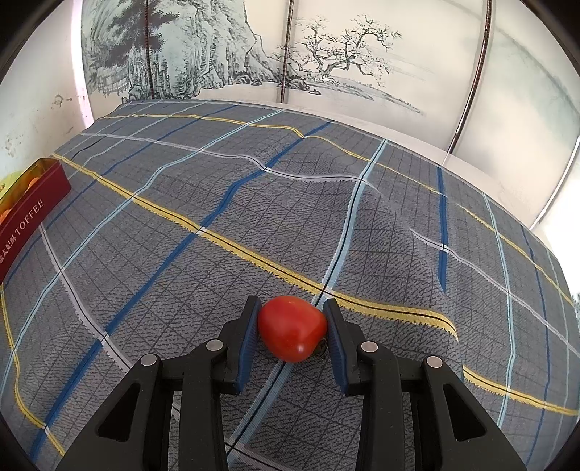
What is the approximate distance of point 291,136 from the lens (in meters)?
0.29

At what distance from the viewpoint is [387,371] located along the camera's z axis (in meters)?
0.06

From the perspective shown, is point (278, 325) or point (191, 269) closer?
point (278, 325)

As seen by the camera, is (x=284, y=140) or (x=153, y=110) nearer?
(x=284, y=140)

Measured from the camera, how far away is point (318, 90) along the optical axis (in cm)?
48.9

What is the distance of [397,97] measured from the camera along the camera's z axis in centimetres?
42.4

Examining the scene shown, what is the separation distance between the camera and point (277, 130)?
0.995 feet

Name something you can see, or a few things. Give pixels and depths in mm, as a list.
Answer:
- red tomato (291, 328): 95 mm

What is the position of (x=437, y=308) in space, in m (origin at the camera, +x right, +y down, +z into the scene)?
(0.084, 0.036, 0.104)

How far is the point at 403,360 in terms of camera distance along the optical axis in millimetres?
72

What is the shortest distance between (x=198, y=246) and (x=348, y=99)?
547 mm

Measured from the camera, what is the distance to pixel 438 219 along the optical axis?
20.4 centimetres

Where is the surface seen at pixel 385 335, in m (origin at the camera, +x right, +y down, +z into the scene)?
(0.056, 0.053, 0.115)

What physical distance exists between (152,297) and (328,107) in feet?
1.95

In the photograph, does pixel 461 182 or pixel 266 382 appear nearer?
pixel 266 382

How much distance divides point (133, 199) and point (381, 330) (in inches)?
9.59

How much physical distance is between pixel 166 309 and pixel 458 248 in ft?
0.83

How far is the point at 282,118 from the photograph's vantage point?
347mm
